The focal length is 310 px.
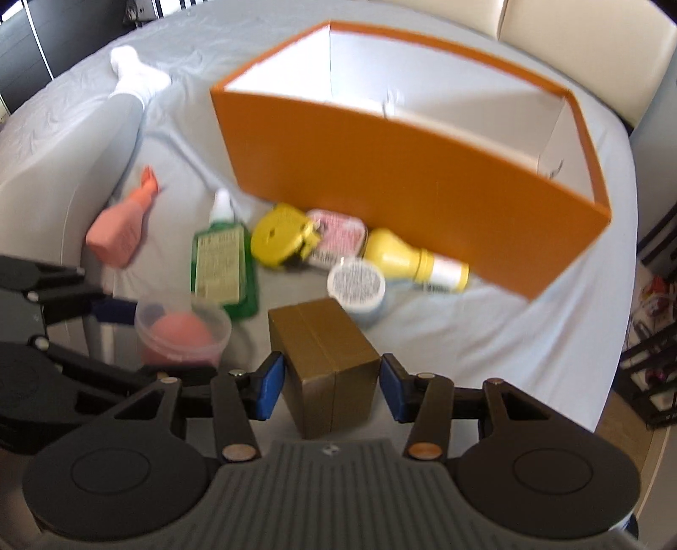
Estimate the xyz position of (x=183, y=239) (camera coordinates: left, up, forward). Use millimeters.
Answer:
(139, 41, 273)

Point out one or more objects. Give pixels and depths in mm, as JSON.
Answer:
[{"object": "white sock", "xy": [135, 76], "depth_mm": 400}, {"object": "small brown box", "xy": [326, 355], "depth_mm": 126}]

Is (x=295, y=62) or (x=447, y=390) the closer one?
(x=447, y=390)

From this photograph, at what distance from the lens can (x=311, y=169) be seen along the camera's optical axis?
0.235 metres

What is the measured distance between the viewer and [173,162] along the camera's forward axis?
12.93 inches

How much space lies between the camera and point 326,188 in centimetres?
24.8

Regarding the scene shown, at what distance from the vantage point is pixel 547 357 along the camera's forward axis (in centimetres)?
21.4

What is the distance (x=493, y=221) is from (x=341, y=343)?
13.9cm

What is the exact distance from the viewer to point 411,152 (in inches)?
7.11

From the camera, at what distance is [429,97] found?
1.068 ft

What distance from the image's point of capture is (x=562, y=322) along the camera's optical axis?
227 mm

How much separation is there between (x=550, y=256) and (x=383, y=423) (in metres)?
0.162

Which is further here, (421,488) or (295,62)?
(295,62)

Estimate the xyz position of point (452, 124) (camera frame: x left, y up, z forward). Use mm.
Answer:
(-151, 199, 343)

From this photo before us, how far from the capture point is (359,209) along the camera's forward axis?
9.83 inches

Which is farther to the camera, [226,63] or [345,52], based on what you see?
[226,63]

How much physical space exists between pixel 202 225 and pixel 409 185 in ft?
0.627

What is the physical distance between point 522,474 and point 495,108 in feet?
1.235
